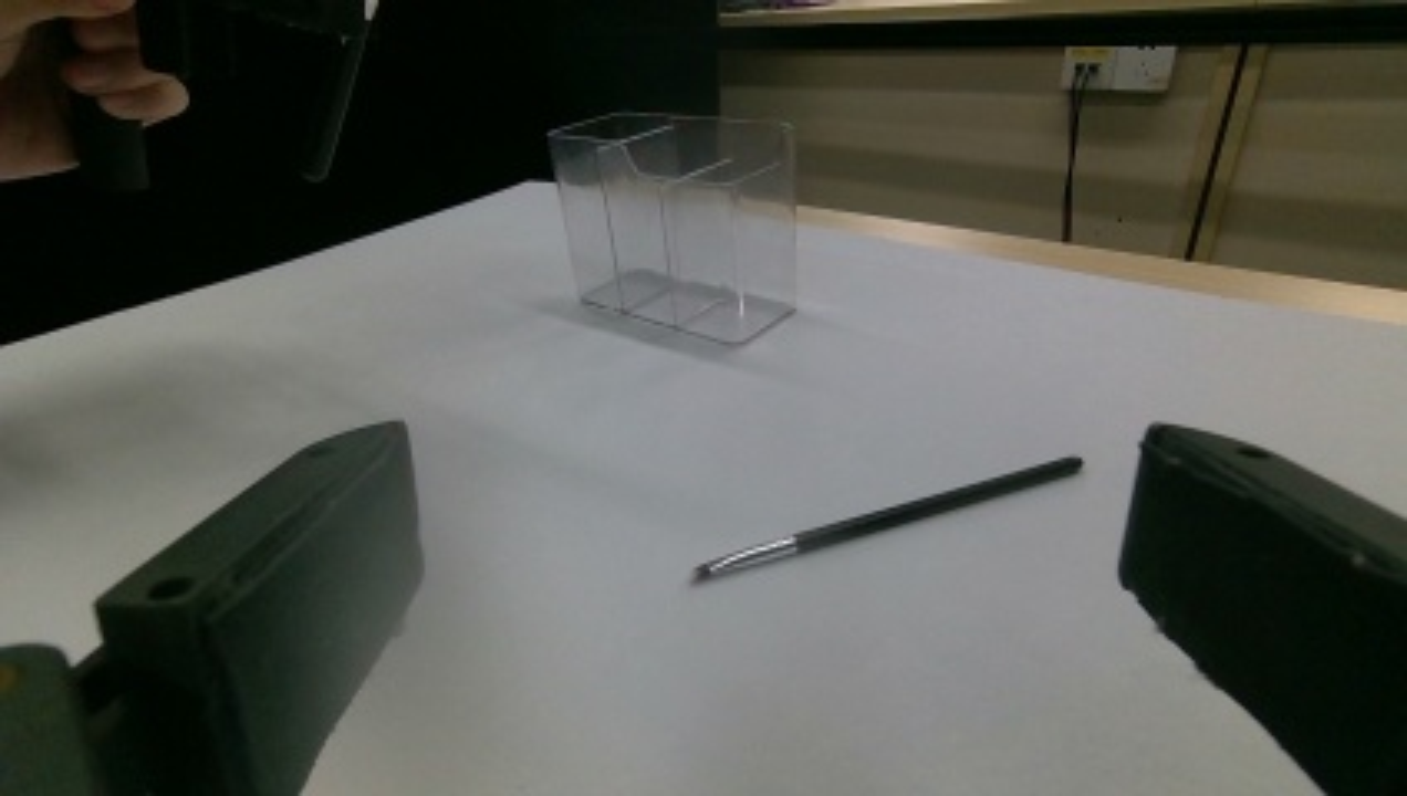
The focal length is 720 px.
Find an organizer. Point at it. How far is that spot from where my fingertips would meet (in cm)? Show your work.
Where the fingertips would meet: pixel (760, 439), depth: about 11.2 cm
Organizer: pixel (675, 184), depth: about 34.4 cm
Forward = object depth - fingertip depth = 34.4 - 11.2 = 23.2 cm
Right of the fingertips: about -2.2 cm
Down from the fingertips: about -10.8 cm
Distance = sqrt(forward^2 + right^2 + down^2) = sqrt(23.2^2 + (-2.2)^2 + (-10.8)^2) = 25.7 cm
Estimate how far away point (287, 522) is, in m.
0.07
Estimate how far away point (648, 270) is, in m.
0.39
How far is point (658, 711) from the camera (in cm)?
19.6
